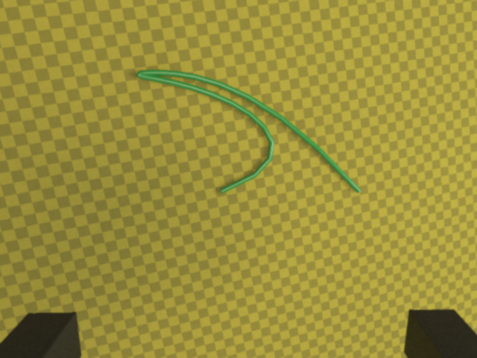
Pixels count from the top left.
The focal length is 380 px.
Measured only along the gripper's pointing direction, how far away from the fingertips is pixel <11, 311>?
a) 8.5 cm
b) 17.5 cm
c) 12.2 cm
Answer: b
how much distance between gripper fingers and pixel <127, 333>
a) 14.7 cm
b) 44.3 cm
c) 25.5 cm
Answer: c
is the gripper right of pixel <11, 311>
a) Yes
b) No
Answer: a
